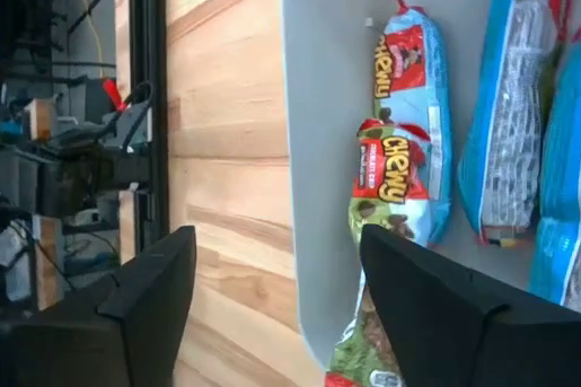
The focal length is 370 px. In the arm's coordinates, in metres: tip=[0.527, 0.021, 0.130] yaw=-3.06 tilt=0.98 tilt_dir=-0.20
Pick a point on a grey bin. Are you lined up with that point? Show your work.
Grey bin: at (327, 150)
Going straight down, the gripper lands at: (428, 212)
Error right in the picture ≈ -0.045 m
Error up in the picture ≈ 0.024 m
Picture right, in the arm's axes = (cos(yaw), sin(yaw)) = (cos(-3.06), sin(-3.06)) = (-0.997, -0.082)
Picture up, in the arm's axes = (-sin(yaw), cos(yaw)) = (0.082, -0.997)
Move = error right × picture right + error up × picture up = -0.045 × (-0.997, -0.082) + 0.024 × (0.082, -0.997) = (0.047, -0.020) m
Goal = tip + move = (0.527, 0.021) + (0.047, -0.020) = (0.574, 0.001) m
Length of the move = √(0.047² + (-0.020)²) = 0.051 m
Lined up (within 0.02 m)? 0.051 ≥ 0.02, so no
